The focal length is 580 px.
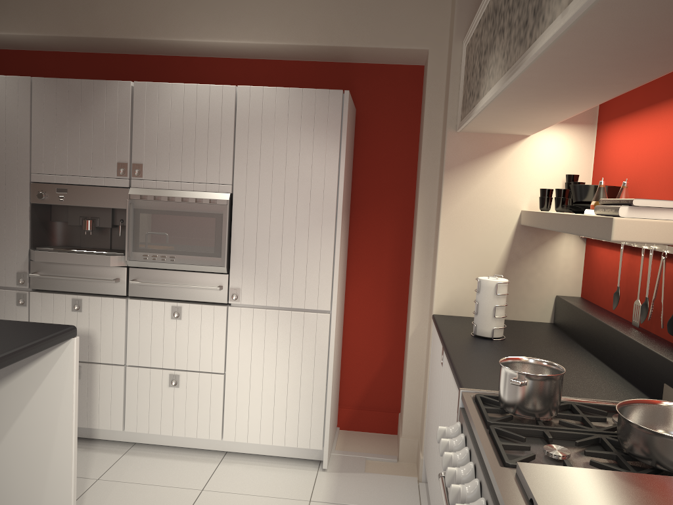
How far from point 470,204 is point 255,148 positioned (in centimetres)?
128

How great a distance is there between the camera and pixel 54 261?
3.50 metres

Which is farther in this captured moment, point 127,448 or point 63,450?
point 127,448

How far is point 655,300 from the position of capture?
2421 millimetres

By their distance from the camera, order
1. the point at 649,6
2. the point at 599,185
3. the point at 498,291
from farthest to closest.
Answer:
the point at 498,291 → the point at 599,185 → the point at 649,6

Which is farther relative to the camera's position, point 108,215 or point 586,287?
point 108,215

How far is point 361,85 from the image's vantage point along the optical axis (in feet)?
13.2

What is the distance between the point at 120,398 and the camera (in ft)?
11.8

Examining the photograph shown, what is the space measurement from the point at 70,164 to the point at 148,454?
1.84 meters

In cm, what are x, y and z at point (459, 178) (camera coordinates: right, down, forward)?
(71, -40, 334)

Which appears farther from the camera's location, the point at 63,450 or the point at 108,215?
the point at 108,215

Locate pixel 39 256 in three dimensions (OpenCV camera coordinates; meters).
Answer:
(-1.78, 0.05, 3.50)

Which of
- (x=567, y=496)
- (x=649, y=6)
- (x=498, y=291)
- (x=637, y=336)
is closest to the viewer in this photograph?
(x=649, y=6)

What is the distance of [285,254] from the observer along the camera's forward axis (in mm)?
3432

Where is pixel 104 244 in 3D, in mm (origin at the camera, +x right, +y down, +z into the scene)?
(-1486, -31, 3738)

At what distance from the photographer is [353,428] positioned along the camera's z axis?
4.22 m

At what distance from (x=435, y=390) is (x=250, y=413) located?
1.17 m

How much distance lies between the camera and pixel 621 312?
2756 mm

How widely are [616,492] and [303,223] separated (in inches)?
92.9

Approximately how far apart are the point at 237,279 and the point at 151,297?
547 millimetres

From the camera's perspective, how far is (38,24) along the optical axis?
3.76m

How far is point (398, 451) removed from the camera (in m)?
3.85

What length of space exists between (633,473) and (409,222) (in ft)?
9.10
